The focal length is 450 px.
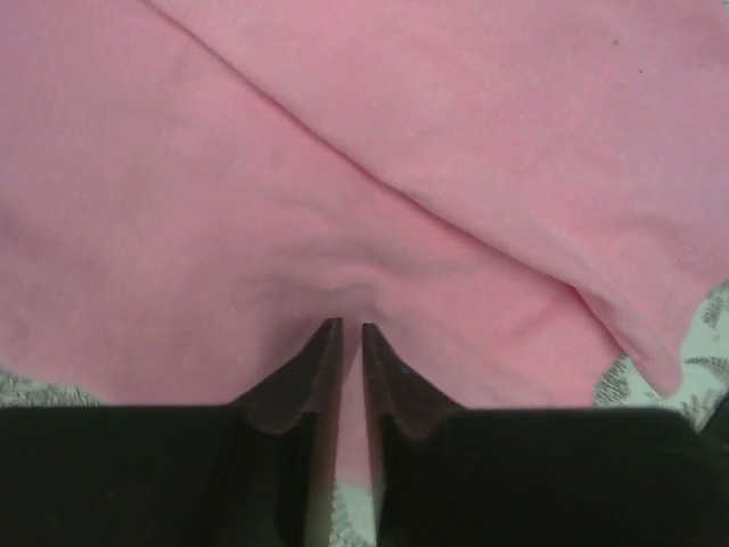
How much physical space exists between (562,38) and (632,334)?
0.351 feet

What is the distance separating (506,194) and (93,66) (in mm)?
130

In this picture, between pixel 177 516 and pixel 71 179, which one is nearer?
pixel 177 516

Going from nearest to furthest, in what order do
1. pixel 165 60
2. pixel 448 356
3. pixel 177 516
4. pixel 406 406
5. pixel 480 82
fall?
pixel 177 516
pixel 406 406
pixel 165 60
pixel 480 82
pixel 448 356

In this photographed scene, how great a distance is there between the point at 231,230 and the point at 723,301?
21.7cm

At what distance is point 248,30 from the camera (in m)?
0.122

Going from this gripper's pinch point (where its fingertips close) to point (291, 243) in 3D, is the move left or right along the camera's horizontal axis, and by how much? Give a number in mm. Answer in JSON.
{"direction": "left", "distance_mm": 19}

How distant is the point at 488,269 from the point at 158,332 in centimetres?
11.5

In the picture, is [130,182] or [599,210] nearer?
[130,182]

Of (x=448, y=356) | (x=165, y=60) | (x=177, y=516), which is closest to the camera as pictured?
(x=177, y=516)

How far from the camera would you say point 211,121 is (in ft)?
0.421

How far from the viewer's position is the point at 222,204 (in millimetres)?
137

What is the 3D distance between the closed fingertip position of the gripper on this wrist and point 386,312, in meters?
0.017

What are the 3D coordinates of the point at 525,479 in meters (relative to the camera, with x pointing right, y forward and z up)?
(0.012, 0.030, -0.014)

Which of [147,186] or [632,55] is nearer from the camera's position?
[147,186]

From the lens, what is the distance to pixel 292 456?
0.051 metres

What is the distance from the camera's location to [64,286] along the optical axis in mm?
133

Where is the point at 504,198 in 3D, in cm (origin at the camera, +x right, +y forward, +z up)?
(5.1, 15.3, 2.7)

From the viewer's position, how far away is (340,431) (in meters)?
0.167

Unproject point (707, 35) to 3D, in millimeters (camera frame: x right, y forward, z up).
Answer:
(126, 158, 86)

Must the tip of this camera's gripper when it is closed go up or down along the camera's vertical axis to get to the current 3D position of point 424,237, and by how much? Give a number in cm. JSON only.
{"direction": "up", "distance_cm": 3.2}

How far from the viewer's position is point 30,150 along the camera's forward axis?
0.122 metres

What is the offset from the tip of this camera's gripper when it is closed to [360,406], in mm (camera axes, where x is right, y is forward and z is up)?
(3, 16, -30)

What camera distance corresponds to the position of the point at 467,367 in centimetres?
16.7

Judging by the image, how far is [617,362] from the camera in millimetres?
197

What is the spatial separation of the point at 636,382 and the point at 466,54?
164 millimetres
